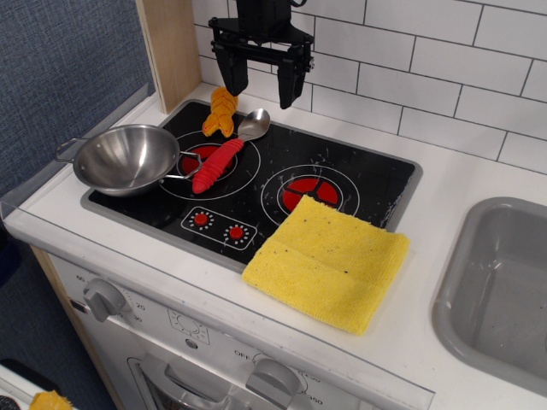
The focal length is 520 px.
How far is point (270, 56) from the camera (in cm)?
45.7
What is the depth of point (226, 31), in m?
0.457
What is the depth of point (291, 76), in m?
0.447
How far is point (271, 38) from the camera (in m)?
0.439
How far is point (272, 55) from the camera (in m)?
0.455
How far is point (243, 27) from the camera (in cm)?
44.3
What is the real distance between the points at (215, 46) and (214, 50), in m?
0.017
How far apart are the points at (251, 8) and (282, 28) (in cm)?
3.6
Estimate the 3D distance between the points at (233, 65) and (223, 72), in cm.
1.1
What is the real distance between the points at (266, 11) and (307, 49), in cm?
4.5
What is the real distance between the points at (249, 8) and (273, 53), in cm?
4.5
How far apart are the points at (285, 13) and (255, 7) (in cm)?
4.0
